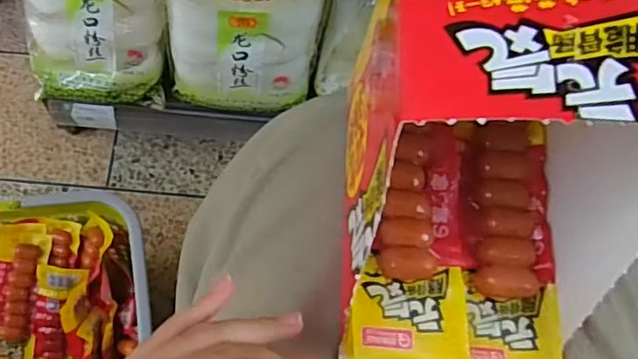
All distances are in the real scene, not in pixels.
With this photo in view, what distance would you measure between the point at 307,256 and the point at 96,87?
44.7 centimetres

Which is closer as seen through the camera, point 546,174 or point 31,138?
point 546,174

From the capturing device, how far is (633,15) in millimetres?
242

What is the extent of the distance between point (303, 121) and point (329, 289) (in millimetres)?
130

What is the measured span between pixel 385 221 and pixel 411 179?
28 millimetres

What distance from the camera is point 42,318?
611 millimetres

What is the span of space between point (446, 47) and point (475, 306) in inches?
6.37

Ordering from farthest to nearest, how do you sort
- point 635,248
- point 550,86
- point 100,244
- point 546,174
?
point 100,244 → point 546,174 → point 635,248 → point 550,86

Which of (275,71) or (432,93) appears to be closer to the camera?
(432,93)

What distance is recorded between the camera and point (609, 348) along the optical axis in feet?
1.139

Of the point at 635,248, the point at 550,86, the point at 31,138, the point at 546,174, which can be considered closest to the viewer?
the point at 550,86

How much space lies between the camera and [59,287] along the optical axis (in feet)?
1.960

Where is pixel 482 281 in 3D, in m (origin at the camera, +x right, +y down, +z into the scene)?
(0.085, 0.056, 0.331)

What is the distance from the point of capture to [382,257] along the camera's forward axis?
1.036 feet

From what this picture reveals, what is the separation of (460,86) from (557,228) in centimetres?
15.2

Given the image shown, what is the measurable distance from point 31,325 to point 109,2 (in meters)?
0.388

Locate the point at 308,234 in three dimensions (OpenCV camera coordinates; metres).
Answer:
(-0.009, 0.034, 0.351)

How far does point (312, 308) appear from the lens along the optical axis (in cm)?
33.7

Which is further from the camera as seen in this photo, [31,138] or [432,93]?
[31,138]

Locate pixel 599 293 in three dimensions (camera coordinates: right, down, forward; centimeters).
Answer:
(12.8, 5.5, 29.9)

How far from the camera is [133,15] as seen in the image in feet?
2.039

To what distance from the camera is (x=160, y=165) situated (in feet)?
2.831

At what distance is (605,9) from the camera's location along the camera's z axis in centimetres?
24.1
